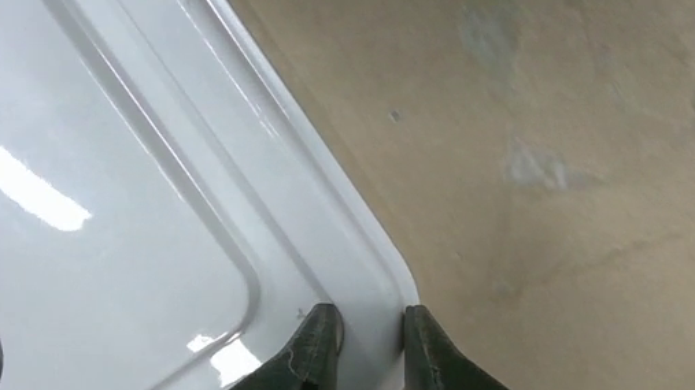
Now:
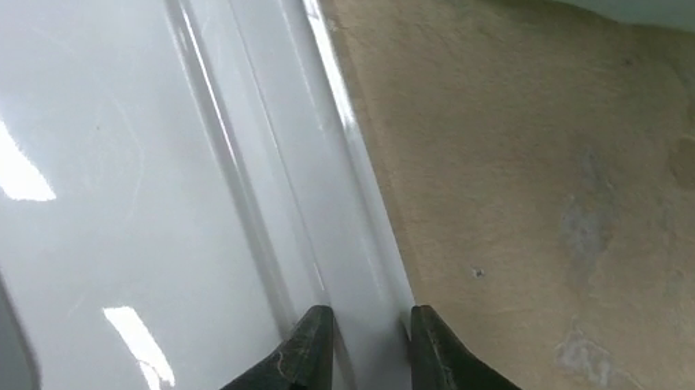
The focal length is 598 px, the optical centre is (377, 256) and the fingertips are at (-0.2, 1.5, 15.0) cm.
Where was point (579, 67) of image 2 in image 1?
out of view
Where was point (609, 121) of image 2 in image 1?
out of view
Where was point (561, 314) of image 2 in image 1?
[494, 128]
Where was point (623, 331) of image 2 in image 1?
[564, 126]
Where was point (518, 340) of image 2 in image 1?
[460, 169]
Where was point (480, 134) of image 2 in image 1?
out of view
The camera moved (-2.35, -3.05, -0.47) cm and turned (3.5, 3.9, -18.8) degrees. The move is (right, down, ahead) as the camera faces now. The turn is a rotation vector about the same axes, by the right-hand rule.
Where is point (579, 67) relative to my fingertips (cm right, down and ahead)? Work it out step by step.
In image 1: out of view, so can't triangulate
Estimated depth ≈ 16.0 cm
Right of the camera = (x - centre x) × depth / focal length = (579 - 377) × 16.0 / 598 = 5.4 cm
Down from the camera = (y - centre y) × depth / focal length = (67 - 256) × 16.0 / 598 = -5.1 cm
From the fingertips = (right, down, depth) - fingertips = (5.4, -5.1, 16.0) - (-0.2, 1.5, 15.0) = (5.6, -6.6, 1.0) cm
Between the fingers? no
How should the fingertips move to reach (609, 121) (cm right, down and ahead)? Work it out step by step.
In image 1: out of view, so can't triangulate
Estimated depth ≈ 16.2 cm
Right of the camera = (x - centre x) × depth / focal length = (609 - 377) × 16.2 / 598 = 6.3 cm
Down from the camera = (y - centre y) × depth / focal length = (121 - 256) × 16.2 / 598 = -3.7 cm
From the fingertips = (right, down, depth) - fingertips = (6.3, -3.7, 16.2) - (-0.2, 1.5, 15.0) = (6.5, -5.2, 1.2) cm
Between the fingers? no
